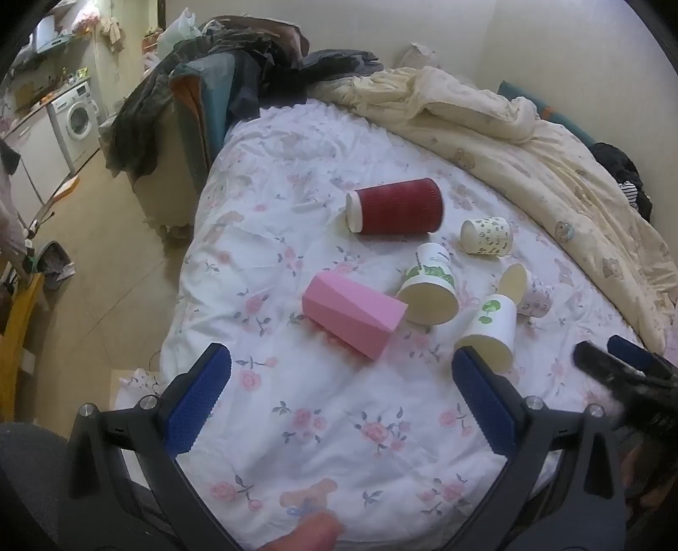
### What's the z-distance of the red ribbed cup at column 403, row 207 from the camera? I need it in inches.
From the viewpoint of this photo, the red ribbed cup at column 403, row 207 is 13.3 in away.

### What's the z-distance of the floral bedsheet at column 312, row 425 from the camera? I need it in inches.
From the viewpoint of this photo, the floral bedsheet at column 312, row 425 is 8.2 in away.

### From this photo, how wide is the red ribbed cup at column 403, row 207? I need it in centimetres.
Measured across, the red ribbed cup at column 403, row 207 comes to 7.2 cm.

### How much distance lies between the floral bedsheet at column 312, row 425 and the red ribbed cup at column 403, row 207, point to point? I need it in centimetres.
The vector from the floral bedsheet at column 312, row 425 to the red ribbed cup at column 403, row 207 has a length of 28.4 cm.

